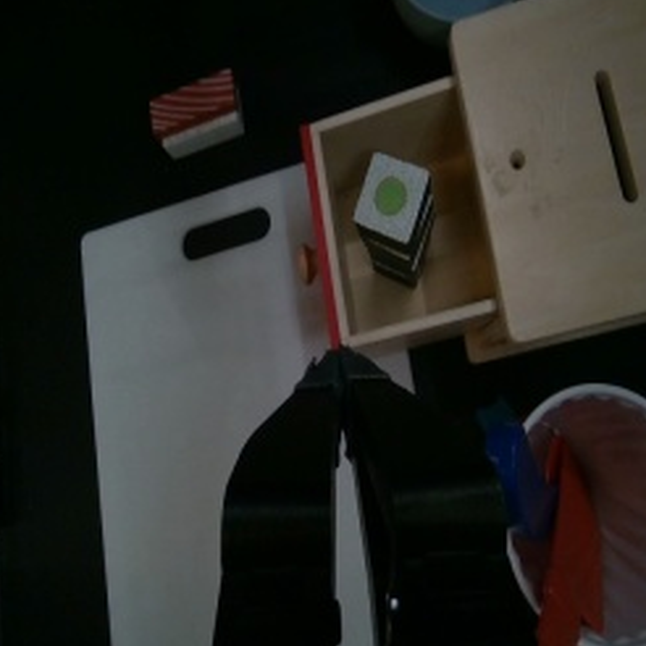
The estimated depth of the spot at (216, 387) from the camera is 35.1 cm.
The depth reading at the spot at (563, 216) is 22.7 cm.
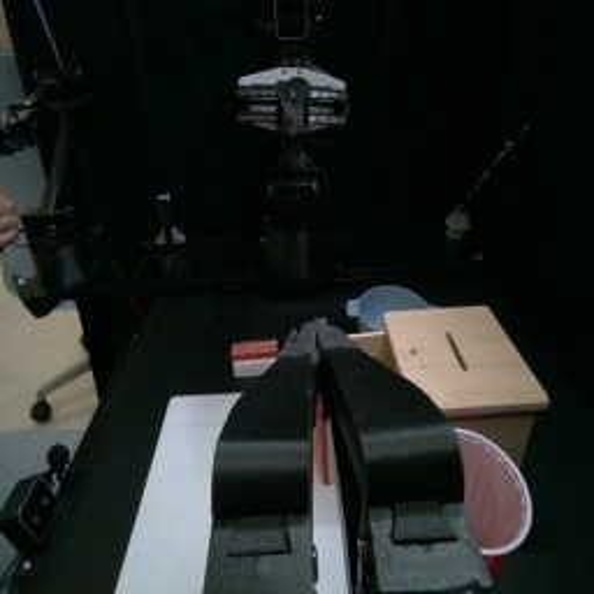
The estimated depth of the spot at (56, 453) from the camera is 45.7 cm.
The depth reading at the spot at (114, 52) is 76.3 cm.
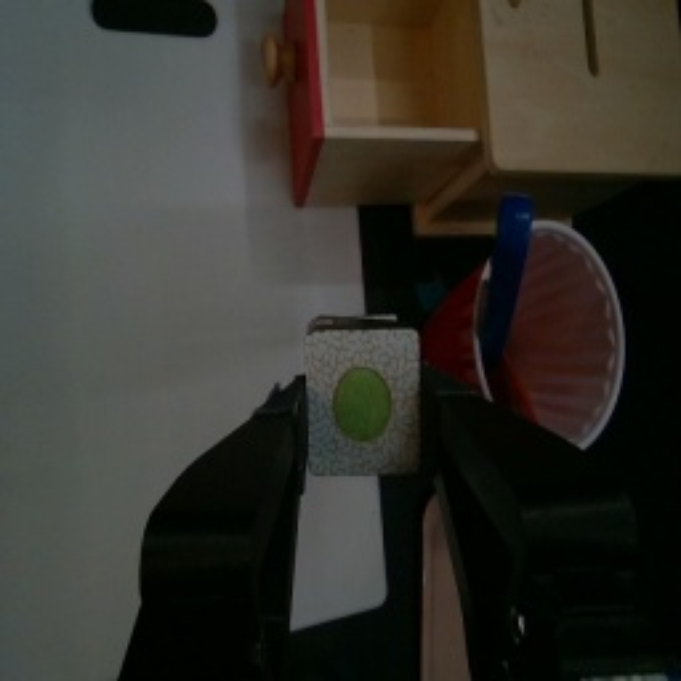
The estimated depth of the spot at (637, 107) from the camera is 26.6 cm.
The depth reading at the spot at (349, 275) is 31.1 cm.
